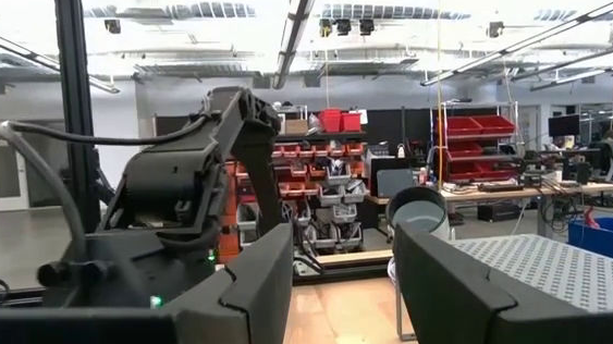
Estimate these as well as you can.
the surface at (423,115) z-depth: 4.921 m
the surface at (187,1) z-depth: 3.531 m
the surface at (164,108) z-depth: 4.924 m
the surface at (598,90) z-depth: 5.076 m
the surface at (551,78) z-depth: 5.046 m
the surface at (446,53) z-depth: 4.908 m
